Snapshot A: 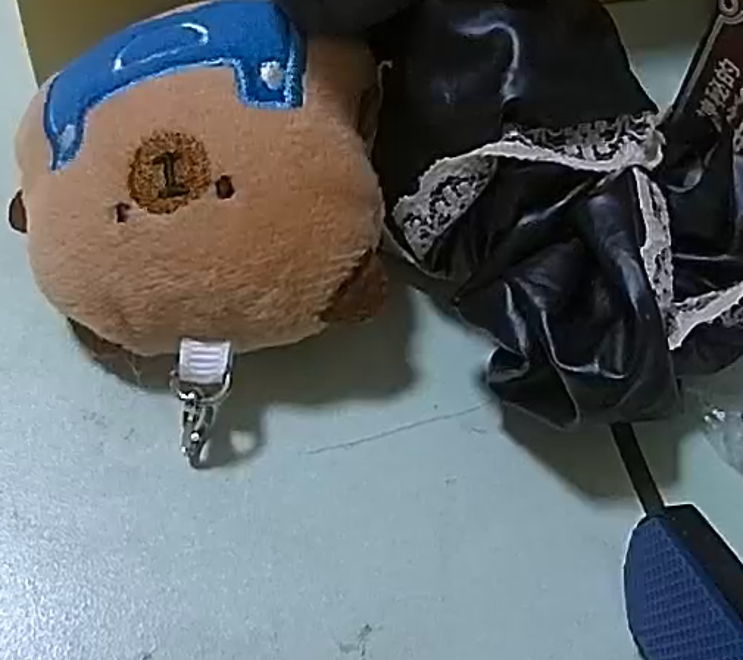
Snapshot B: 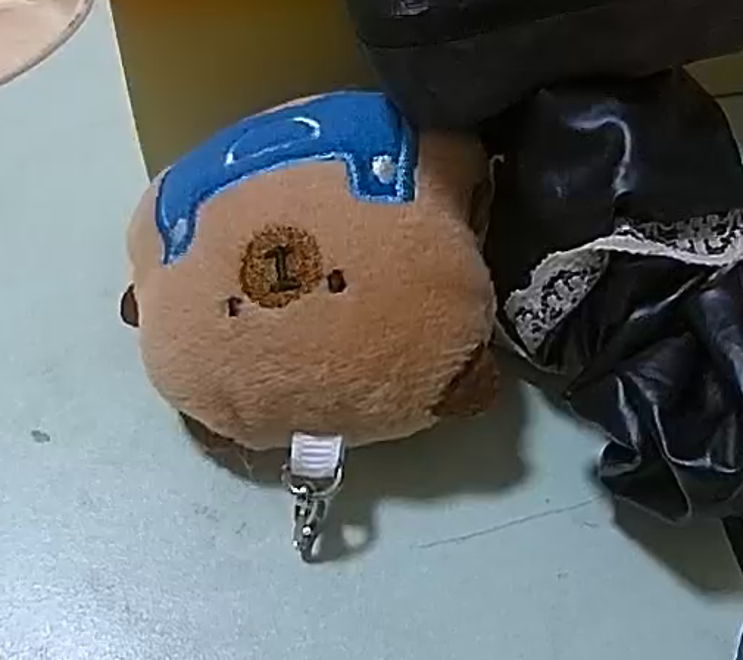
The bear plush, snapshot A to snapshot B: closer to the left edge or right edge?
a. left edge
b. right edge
b
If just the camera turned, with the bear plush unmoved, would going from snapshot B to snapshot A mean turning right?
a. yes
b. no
a
